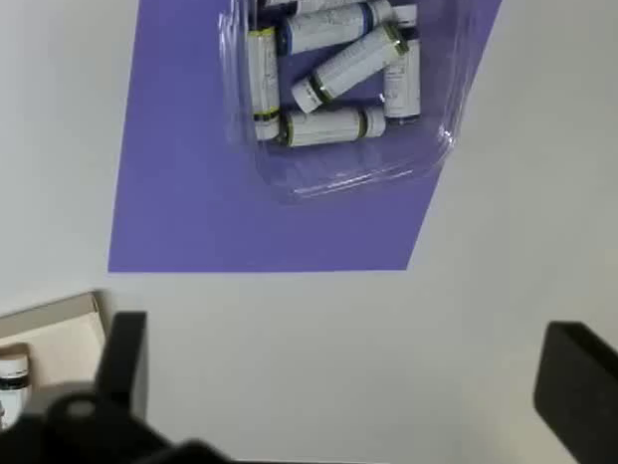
<question>distance the point at (164, 424) and the purple mat at (188, 188)</question>
<answer>23.0 cm</answer>
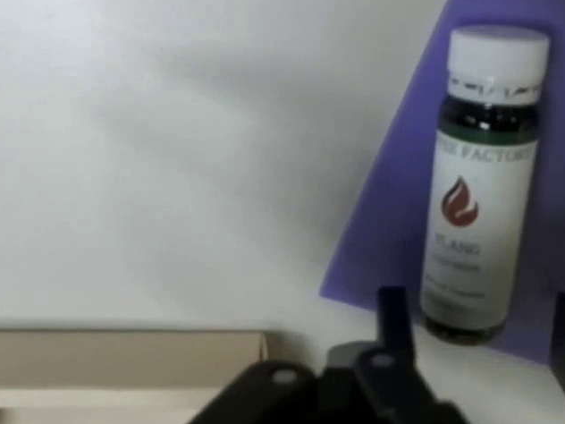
<question>distance the small bottle at (480, 210) and the white table at (59, 156)</question>
<answer>10.4 cm</answer>
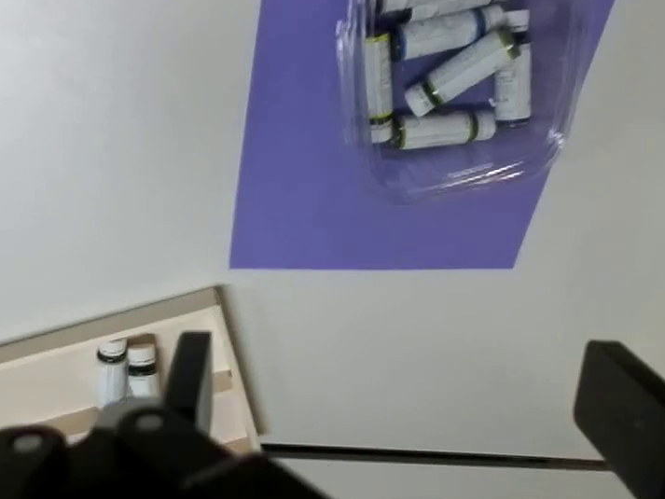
<question>distance the point at (12, 105) and the purple mat at (305, 205)</question>
<answer>21.7 cm</answer>
